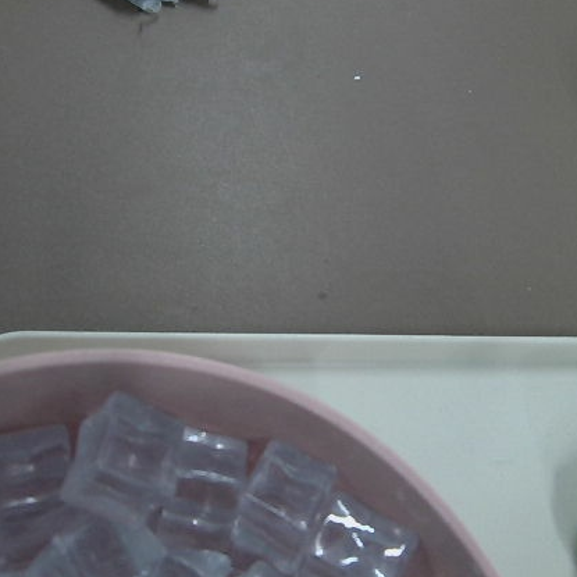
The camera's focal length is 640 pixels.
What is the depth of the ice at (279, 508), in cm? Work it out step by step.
Actual size ≈ 2.9 cm
Edge pixels: (257, 556), (305, 454)
Apparent size = √((305 − 257)² + (556 − 454)²) = 113 px
Depth = focal length × actual size ÷ apparent size = 640 × 2.9 ÷ 113 = 16.4 cm
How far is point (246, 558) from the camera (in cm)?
16.6
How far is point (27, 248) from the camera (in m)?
0.26
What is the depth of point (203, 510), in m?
0.17
